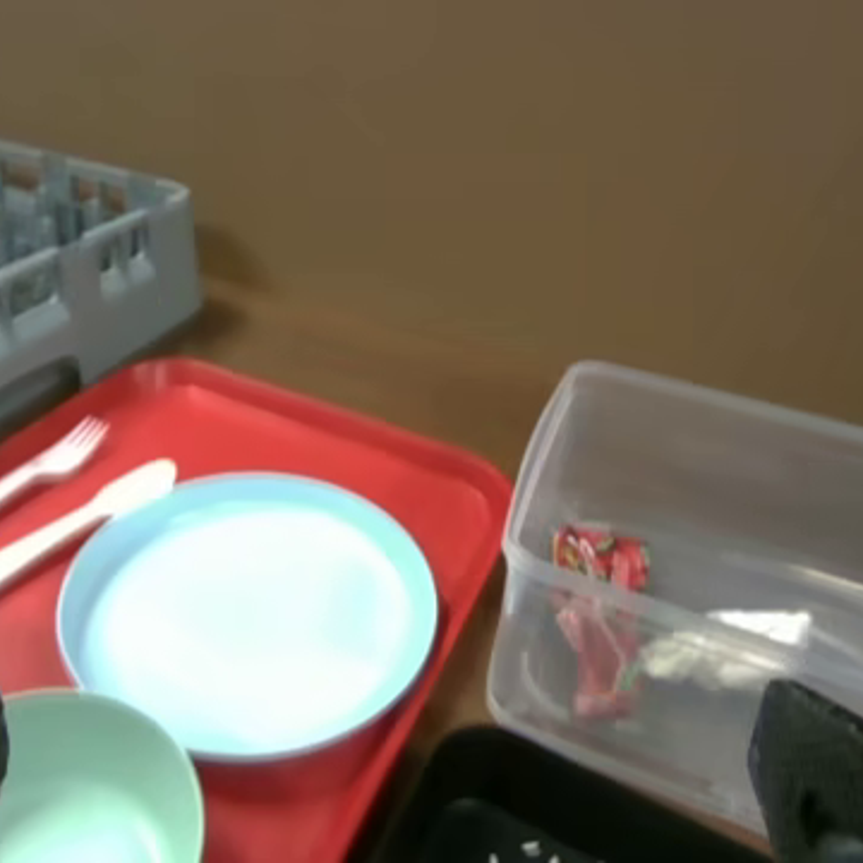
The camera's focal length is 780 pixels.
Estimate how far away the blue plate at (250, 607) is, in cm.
37.4
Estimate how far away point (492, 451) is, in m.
0.537
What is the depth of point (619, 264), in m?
0.581
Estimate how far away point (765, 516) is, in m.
0.443
